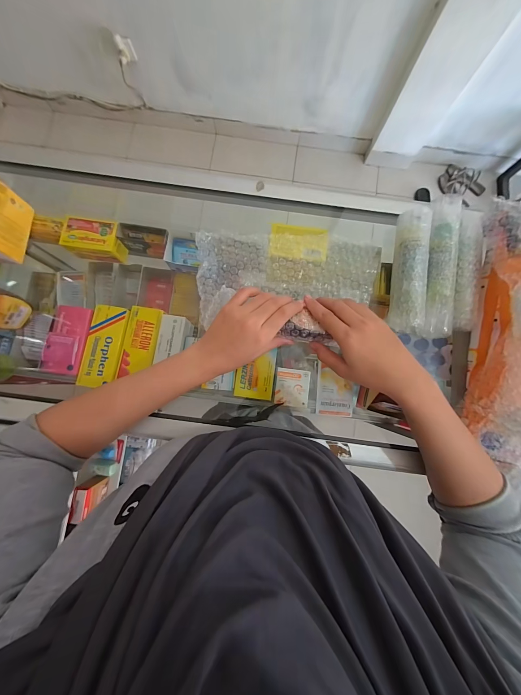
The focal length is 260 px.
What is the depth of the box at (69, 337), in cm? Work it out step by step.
Opposite edges: (74, 306), (57, 374)
Physical size ≈ 13.9 cm
Size in pixels = √((74 − 57)² + (374 − 306)²) = 70 px
Depth = focal length × physical size / size in pixels = 260 × 13.9 / 70 = 51.6 cm
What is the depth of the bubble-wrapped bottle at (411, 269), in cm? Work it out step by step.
Opposite edges: (417, 204), (404, 333)
Physical size ≈ 17.8 cm
Size in pixels = √((417 − 404)² + (333 − 204)²) = 130 px
Depth = focal length × physical size / size in pixels = 260 × 17.8 / 130 = 35.6 cm
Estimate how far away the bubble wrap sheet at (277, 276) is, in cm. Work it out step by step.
Opposite edges: (196, 273), (372, 294)
Physical size ≈ 24.0 cm
Size in pixels = √((372 − 196)² + (294 − 273)²) = 177 px
Depth = focal length × physical size / size in pixels = 260 × 24.0 / 177 = 35.3 cm
